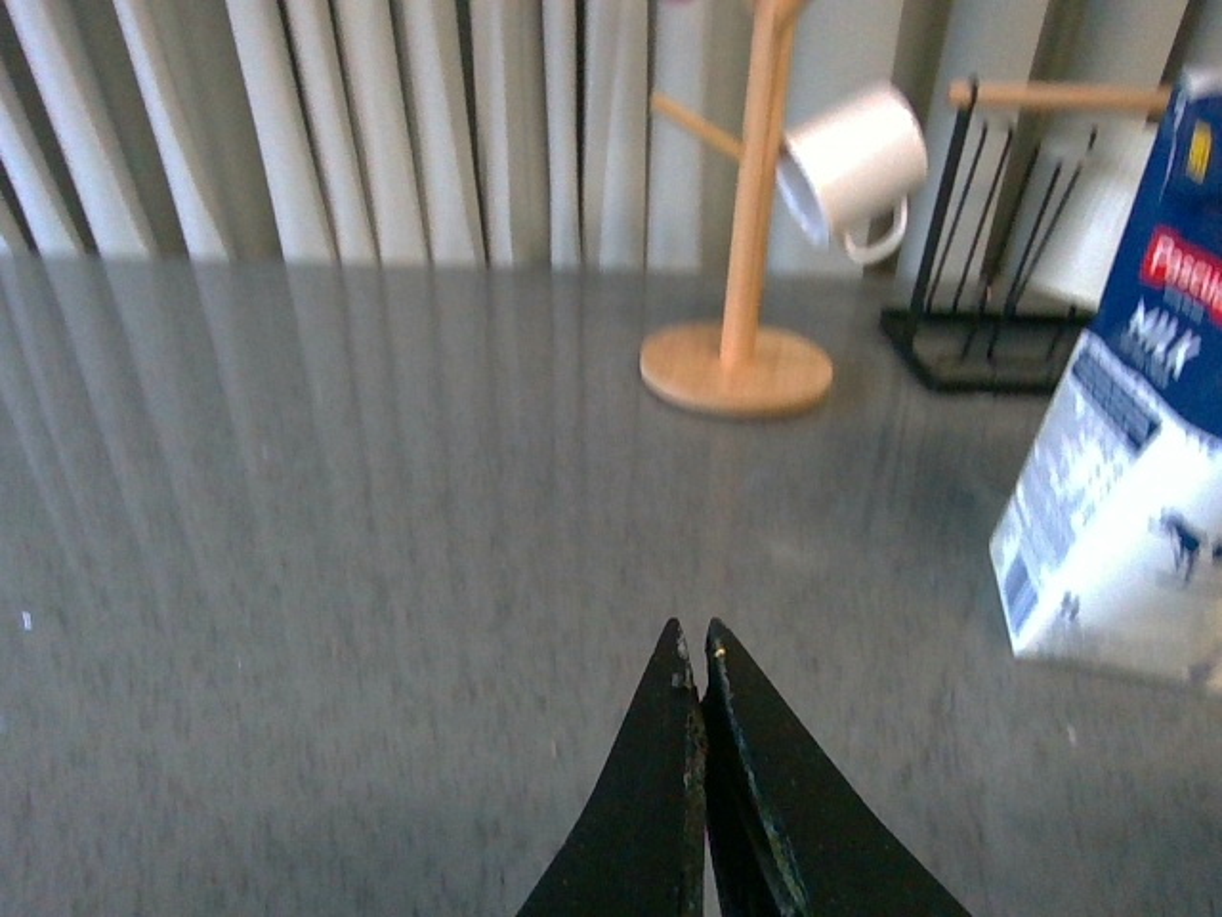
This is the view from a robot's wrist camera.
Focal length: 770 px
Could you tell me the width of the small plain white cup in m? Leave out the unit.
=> 0.087
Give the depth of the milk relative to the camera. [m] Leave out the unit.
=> 0.252
